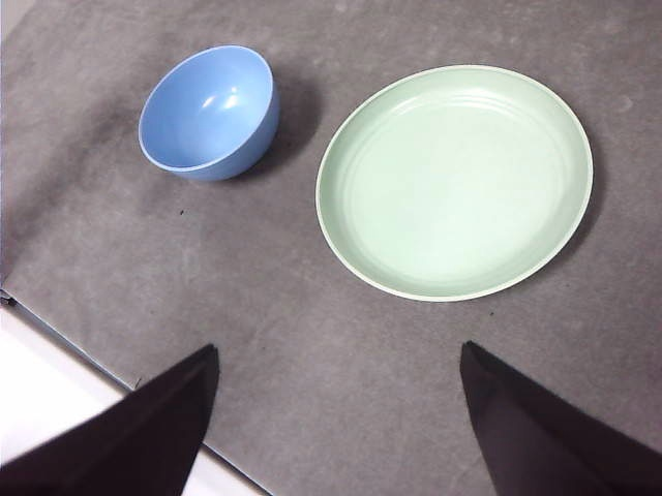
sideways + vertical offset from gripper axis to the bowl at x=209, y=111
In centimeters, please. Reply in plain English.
You'd go 13.1 cm left and 2.9 cm up.
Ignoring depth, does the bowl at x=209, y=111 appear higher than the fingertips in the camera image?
Yes.
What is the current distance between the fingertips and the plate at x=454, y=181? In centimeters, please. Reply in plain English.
27.2 cm from the fingertips.
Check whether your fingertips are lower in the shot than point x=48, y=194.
Yes.
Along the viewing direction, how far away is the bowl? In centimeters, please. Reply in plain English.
Looks like 47.2 cm.
